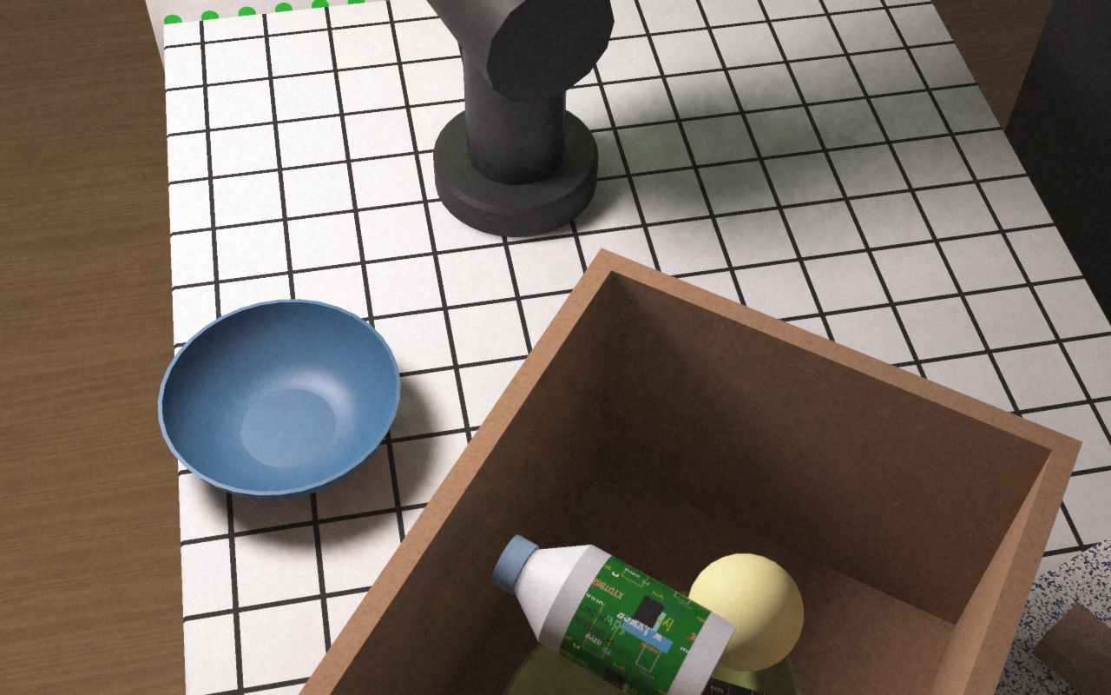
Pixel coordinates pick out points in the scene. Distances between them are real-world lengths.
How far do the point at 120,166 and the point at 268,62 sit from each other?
3.953ft

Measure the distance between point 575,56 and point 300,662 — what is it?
1.565 ft

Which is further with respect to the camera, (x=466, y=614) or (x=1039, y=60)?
(x=1039, y=60)

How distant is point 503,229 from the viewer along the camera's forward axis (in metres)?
1.14

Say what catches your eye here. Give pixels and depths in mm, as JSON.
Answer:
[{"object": "bottle", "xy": [614, 618], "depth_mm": 715}, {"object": "bowl", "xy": [279, 398], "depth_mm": 1045}]

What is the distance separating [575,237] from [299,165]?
0.25 m

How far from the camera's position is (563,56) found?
1.03 metres

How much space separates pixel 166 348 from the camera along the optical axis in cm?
214.6

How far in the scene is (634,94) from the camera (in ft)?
4.14

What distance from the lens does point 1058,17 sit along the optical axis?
152.8 centimetres

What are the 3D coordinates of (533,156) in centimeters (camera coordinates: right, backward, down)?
(-1.8, -111.9, -15.4)

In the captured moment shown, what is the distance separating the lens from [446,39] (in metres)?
1.30

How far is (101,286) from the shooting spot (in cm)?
221.9

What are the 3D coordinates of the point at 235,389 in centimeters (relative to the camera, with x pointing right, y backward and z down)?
(-24.1, -104.3, 3.2)

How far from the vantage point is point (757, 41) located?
1.31m

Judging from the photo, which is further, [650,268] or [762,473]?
[762,473]

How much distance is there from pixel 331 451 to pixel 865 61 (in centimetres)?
63.5

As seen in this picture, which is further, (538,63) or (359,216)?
(359,216)
